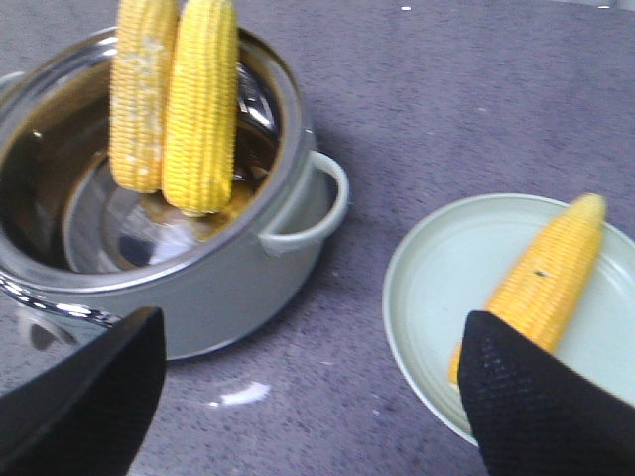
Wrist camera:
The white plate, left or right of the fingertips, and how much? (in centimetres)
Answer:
10.5 to the right
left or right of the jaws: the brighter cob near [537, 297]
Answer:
right
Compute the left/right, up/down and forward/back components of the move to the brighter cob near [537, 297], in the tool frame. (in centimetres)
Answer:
14.3 to the right, 9.1 down and 18.0 forward
